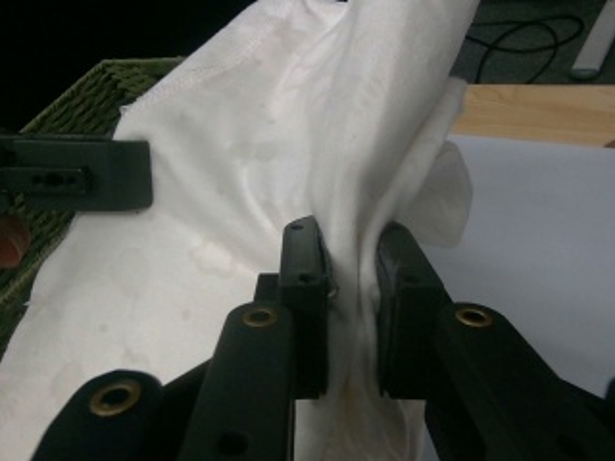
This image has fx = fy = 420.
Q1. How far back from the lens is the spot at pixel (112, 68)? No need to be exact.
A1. 51 cm

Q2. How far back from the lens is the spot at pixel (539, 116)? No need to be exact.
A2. 38 cm

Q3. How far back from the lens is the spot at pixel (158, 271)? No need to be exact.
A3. 11 cm

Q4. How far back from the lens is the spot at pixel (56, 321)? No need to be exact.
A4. 11 cm

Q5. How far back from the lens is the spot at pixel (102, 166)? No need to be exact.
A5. 13 cm

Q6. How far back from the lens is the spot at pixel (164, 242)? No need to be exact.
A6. 12 cm

